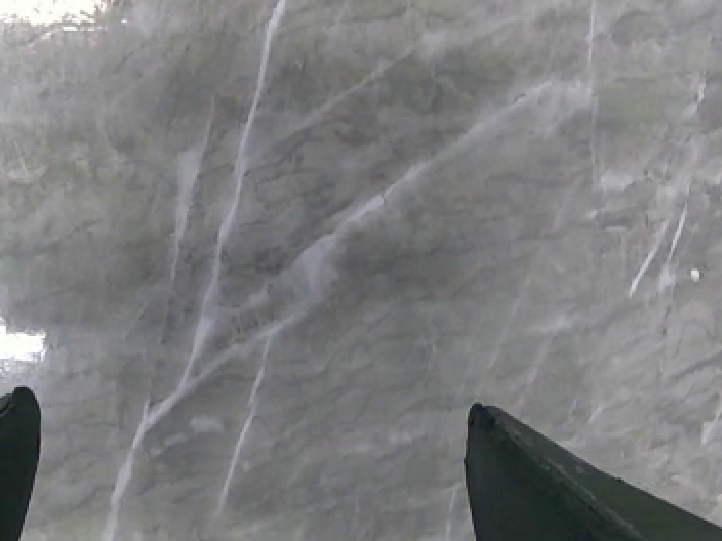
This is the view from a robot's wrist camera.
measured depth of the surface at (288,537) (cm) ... 24.3
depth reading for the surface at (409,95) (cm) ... 22.1
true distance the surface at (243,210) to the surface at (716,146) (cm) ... 14.3
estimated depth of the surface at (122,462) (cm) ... 22.2
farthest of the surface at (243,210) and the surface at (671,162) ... surface at (671,162)
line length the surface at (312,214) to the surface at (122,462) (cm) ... 8.9
